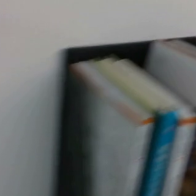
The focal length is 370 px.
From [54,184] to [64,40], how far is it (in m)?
0.239

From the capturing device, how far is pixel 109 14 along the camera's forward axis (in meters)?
0.509

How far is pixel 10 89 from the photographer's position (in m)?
0.495

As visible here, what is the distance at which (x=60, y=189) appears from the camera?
23.35 inches

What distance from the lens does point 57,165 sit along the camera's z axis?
1.924 feet

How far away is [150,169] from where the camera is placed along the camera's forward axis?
415 mm

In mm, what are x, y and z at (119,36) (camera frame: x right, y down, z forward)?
(31, -87, 533)

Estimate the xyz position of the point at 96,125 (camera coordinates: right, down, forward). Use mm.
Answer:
(-1, 33, 455)

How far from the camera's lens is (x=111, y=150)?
0.437 metres

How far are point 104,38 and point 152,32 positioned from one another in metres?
0.080

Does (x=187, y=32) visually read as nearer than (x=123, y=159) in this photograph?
No

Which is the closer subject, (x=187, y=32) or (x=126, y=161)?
(x=126, y=161)

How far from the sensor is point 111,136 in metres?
0.430

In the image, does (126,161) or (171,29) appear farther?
(171,29)

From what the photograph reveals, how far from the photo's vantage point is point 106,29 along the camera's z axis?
517 millimetres

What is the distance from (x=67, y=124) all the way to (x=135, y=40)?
157 mm

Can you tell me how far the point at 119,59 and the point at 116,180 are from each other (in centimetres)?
18.1

